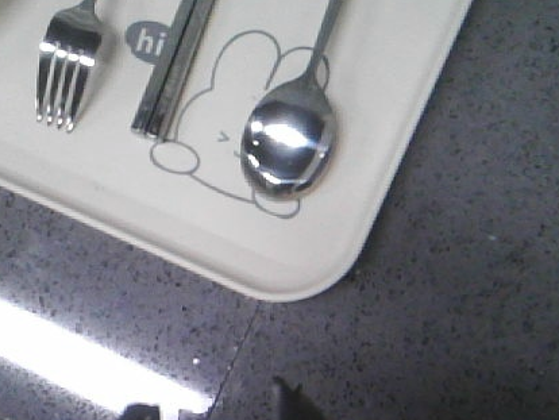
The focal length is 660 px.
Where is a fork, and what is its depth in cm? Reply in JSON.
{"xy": [69, 46], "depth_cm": 27.6}
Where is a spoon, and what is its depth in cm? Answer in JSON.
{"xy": [288, 135], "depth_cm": 26.3}
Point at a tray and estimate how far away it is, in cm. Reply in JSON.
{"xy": [177, 199], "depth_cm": 27.8}
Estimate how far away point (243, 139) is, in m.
0.271
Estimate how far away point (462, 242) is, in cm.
26.3
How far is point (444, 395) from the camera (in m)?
0.257
